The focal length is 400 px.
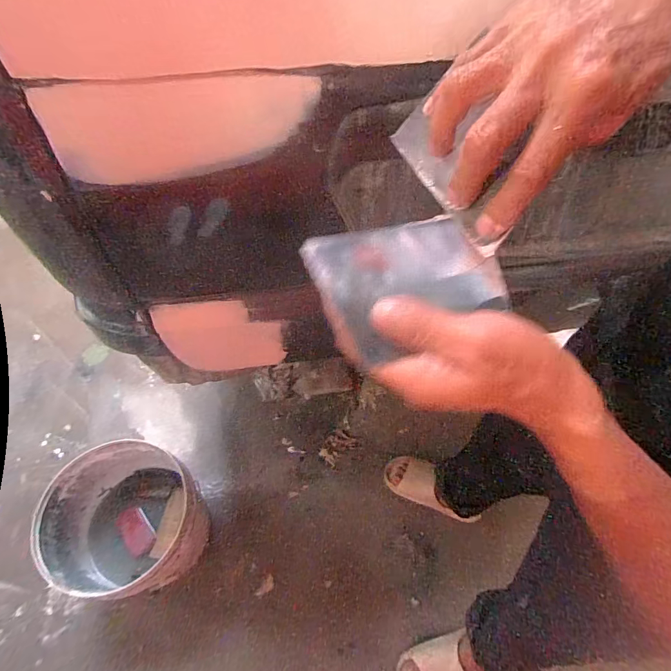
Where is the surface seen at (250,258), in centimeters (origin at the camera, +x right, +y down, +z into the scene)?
(-11.3, -10.2, 52.3)

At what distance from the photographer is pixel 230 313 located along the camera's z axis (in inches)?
23.39

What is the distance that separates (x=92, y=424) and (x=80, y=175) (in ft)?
3.577

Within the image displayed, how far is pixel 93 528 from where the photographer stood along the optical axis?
0.930 metres

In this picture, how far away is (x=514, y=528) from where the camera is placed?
1035mm

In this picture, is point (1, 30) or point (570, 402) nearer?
point (570, 402)

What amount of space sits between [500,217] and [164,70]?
11.83 inches

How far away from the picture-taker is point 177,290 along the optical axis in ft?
1.774

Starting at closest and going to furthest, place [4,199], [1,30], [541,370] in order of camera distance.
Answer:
[541,370]
[1,30]
[4,199]

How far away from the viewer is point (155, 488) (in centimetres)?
103.5

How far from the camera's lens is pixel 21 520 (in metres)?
1.082

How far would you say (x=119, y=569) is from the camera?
90.0cm

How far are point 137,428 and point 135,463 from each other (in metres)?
0.255

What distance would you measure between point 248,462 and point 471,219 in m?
1.089

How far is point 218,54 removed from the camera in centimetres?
33.3

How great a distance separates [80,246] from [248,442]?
2.904ft

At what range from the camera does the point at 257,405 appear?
129.8cm

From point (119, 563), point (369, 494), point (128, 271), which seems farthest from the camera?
point (369, 494)

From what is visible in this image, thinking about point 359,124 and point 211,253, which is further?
point 211,253

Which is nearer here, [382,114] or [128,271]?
[382,114]

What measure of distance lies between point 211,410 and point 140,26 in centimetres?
110.0

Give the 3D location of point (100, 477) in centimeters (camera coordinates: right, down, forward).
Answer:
(-56.5, 34.1, 95.4)

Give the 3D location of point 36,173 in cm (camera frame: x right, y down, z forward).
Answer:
(-28.8, -15.6, 38.1)
